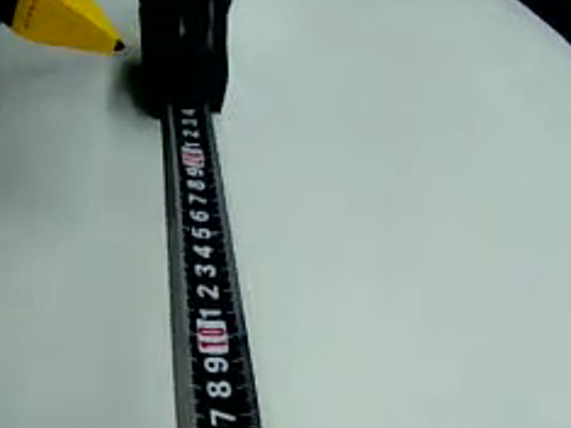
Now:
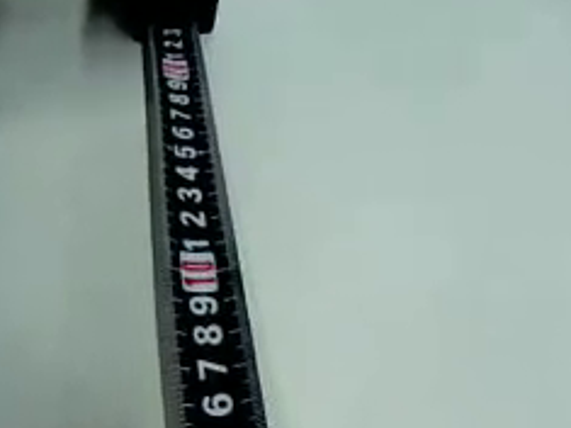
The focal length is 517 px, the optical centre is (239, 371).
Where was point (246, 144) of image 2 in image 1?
[250, 221]
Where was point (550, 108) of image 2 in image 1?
[520, 185]
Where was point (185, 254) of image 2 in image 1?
[201, 321]
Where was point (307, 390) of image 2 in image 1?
out of view
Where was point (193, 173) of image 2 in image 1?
[208, 252]
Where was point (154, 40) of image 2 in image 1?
[173, 121]
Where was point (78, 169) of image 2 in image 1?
[103, 235]
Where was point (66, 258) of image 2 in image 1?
[92, 312]
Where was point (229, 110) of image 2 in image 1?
[235, 190]
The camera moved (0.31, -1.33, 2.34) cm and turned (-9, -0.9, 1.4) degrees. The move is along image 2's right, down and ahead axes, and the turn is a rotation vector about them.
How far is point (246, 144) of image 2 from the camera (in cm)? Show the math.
Match in image 1: (250, 221)
Lens distortion: too large to triangulate
Estimated depth: about 17.4 cm
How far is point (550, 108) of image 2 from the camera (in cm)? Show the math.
Match in image 1: (520, 185)
Lens distortion: too large to triangulate
Estimated depth: about 18.5 cm
